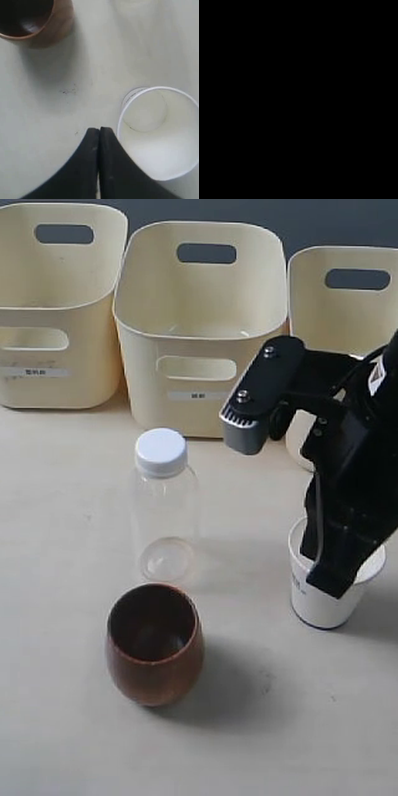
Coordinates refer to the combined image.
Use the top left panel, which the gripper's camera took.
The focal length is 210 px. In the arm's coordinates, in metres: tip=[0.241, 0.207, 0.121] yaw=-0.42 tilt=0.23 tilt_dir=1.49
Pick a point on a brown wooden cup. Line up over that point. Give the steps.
Brown wooden cup: pixel (24, 14)
Where the gripper would land: (107, 96)
Offset right in the image: about -0.089 m
Offset up in the image: about 0.089 m
Image right, in the arm's axes = (cos(yaw), sin(yaw)) = (cos(-0.42), sin(-0.42)) = (0.913, -0.408)
Image up, in the arm's axes = (-sin(yaw), cos(yaw)) = (0.408, 0.913)
Move = offset right * image right + offset up * image up = -0.089 * (0.913, -0.408) + 0.089 * (0.408, 0.913) = (-0.045, 0.118) m
Goal = tip + move = (0.241, 0.207) + (-0.045, 0.118) = (0.196, 0.325) m
Distance to move = sqrt((-0.045)^2 + 0.118^2) = 0.126 m
Lined up already (within 0.02 m)? 0.126 >= 0.02, so no
